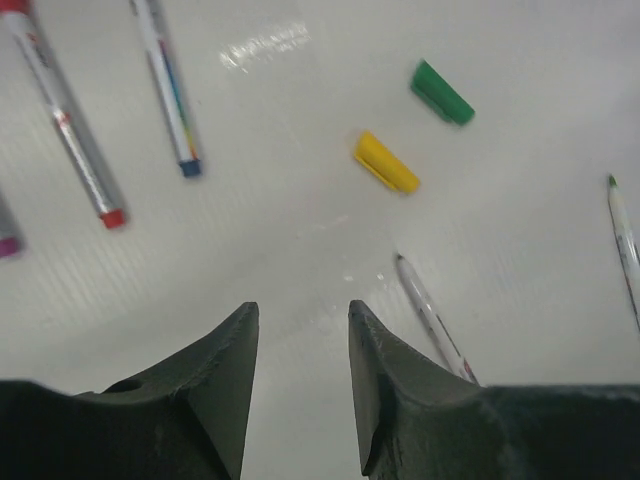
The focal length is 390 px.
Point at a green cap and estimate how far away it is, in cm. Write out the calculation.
Location: (430, 85)
Endpoints: (415, 72), (465, 122)
Span in the image = √((465 - 415)² + (122 - 72)²) = 71 px
Real span ≈ 4.0 cm
Distance from the camera = focal length × real span / span in the image = 390 × 4.0 / 71 = 22.0 cm
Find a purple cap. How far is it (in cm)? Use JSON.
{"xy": [10, 247], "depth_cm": 17.6}
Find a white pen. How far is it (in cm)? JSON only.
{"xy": [623, 242], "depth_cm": 25.3}
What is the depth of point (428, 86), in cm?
20.9
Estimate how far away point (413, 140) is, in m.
0.219
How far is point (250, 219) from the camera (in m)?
0.204
